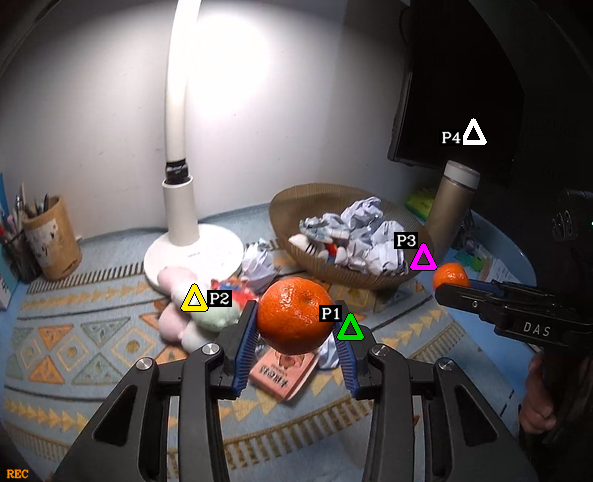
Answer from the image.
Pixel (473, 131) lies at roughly 34 cm from the camera.
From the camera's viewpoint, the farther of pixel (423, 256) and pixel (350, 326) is pixel (423, 256).
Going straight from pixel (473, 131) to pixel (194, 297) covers 61 cm.
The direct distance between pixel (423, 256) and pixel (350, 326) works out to 28 cm.
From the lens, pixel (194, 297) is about 21 cm away.
